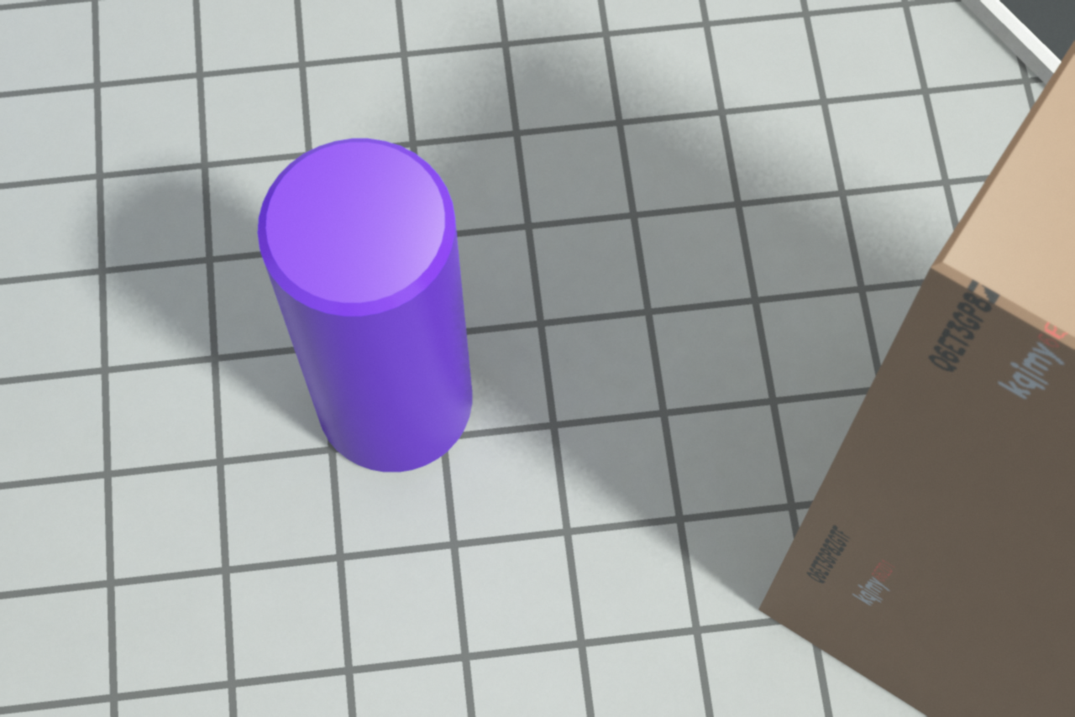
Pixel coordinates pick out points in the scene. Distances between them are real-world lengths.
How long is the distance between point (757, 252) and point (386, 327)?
10.6 centimetres

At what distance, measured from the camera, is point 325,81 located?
35.8 centimetres

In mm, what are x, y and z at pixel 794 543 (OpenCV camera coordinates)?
(40, 29, 274)

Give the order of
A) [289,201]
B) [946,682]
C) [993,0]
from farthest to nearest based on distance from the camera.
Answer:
[993,0]
[946,682]
[289,201]

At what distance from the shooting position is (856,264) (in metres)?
0.34

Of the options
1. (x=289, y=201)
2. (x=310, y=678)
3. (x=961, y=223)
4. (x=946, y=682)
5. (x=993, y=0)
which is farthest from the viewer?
(x=993, y=0)

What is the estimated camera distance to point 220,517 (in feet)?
1.06

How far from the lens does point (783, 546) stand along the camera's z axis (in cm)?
32.1

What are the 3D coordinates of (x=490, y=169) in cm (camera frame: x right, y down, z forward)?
(-0.9, -3.8, 35.0)

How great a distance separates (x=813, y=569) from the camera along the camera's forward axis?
0.915 ft

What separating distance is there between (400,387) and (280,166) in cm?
8.3

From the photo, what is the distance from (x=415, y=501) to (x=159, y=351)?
58 millimetres

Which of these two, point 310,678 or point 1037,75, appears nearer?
point 310,678

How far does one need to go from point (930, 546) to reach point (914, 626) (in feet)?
0.12

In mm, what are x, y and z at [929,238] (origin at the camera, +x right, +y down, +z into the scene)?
(77, -24, 344)

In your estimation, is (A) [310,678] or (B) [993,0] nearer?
(A) [310,678]

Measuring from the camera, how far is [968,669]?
0.28 metres

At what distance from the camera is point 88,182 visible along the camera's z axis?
1.145ft

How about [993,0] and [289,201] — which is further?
[993,0]

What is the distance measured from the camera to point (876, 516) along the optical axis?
0.24m

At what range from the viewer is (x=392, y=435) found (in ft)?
1.00

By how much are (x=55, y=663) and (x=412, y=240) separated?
0.372 ft

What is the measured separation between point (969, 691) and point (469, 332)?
11.5cm
